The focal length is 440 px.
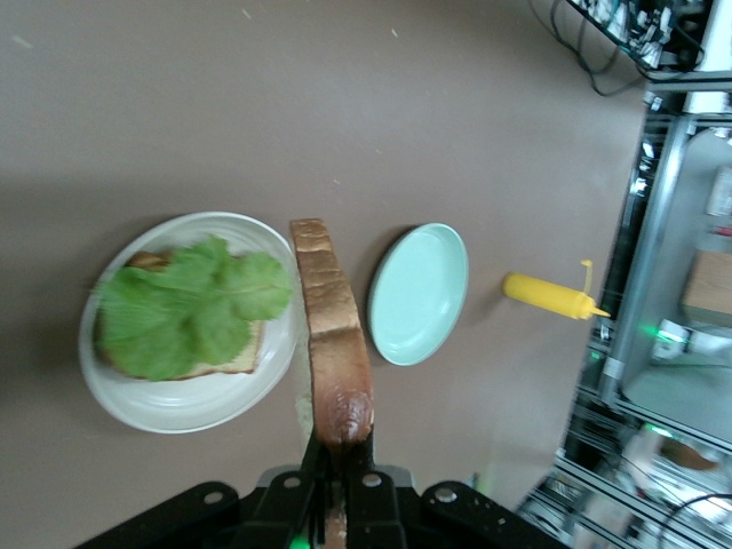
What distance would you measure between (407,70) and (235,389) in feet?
1.304

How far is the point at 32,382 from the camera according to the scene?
318 mm

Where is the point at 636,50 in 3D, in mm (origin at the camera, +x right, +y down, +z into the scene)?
(590, -505, 971)

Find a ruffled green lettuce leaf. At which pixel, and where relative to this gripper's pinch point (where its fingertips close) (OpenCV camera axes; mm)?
(189,302), offset (-134, -43, 189)

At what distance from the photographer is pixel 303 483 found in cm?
11.7

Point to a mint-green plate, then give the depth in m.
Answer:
(420, 293), 0.629 m

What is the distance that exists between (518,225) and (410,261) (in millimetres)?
325

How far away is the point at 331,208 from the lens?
48.0 cm

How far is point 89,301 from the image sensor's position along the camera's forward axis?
1.039 feet

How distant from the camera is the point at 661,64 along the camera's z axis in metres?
1.119

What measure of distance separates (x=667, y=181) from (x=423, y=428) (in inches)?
60.69

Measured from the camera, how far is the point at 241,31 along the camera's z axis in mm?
362

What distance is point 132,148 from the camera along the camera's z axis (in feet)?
1.068

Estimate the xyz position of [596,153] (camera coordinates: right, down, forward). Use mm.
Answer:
(525, -290, 1019)

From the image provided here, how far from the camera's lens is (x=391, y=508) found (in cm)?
10.3

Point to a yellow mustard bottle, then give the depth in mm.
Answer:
(550,295), 766 mm

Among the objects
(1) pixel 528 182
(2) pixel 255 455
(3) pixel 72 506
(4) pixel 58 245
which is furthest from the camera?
(1) pixel 528 182

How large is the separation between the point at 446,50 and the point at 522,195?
1.086 feet

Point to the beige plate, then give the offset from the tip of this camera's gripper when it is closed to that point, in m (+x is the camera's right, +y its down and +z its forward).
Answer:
[182,405], offset (-0.158, 0.052, 0.233)

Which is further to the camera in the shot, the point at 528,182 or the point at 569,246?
the point at 569,246

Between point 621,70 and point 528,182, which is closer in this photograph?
point 528,182
